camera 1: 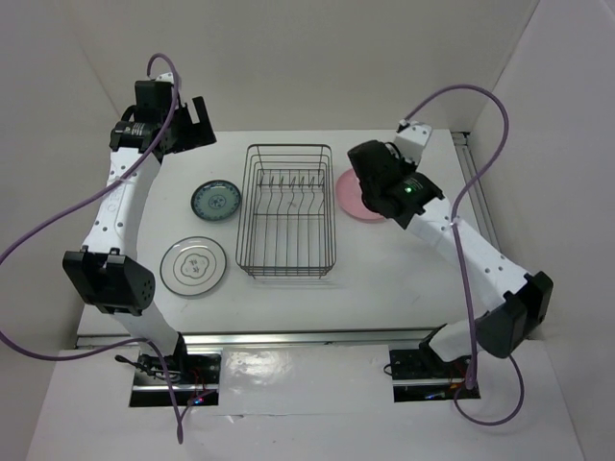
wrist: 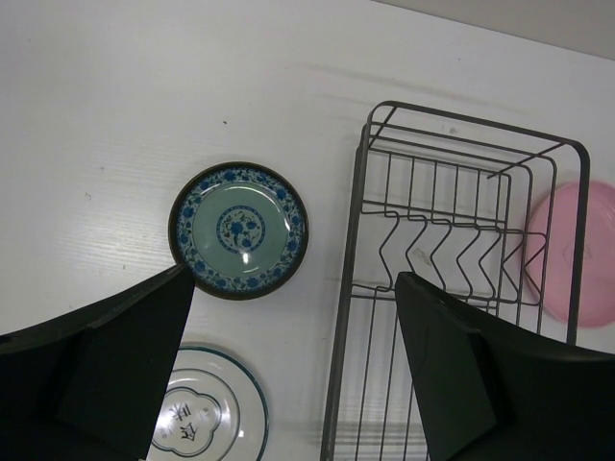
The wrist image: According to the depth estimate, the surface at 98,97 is 39.6 centimetres from the camera.
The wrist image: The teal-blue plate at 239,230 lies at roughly 42.3 centimetres from the camera.
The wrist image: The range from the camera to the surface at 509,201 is 49.8 centimetres.
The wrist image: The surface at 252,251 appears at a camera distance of 42.5 centimetres.
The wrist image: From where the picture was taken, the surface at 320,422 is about 43.9 centimetres away.
